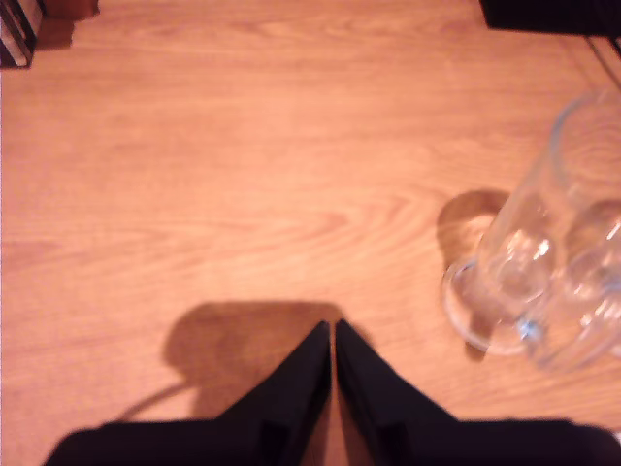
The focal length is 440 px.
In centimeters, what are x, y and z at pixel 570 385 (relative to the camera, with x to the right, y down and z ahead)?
(11.6, 6.7, 20.6)

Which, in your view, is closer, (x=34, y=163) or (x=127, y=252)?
(x=127, y=252)

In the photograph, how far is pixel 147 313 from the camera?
20.4 cm

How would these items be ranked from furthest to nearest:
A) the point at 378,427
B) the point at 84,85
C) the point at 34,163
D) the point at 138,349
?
the point at 84,85
the point at 34,163
the point at 138,349
the point at 378,427

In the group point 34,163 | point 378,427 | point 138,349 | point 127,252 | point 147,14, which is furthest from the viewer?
point 147,14

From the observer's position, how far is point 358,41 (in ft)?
1.028

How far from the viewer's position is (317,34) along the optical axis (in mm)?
313

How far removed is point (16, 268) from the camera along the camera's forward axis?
0.686ft

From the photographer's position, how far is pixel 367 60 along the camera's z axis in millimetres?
304

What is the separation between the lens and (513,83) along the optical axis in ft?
1.002

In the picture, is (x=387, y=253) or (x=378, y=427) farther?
(x=387, y=253)

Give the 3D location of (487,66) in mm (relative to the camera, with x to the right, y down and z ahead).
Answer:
(117, -124, 312)

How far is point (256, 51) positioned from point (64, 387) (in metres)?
0.231

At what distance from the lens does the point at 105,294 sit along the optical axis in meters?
0.207

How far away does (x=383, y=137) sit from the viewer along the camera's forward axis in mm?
271

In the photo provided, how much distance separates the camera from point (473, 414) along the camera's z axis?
0.196m

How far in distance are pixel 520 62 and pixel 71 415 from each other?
0.345 meters

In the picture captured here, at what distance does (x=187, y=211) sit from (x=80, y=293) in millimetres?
64

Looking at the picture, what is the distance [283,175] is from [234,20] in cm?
13.9

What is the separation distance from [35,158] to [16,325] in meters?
0.096

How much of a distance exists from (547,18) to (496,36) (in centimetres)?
5.0

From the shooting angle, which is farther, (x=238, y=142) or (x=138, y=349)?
(x=238, y=142)

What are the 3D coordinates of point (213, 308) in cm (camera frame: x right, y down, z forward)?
(-5.1, 3.1, 20.8)
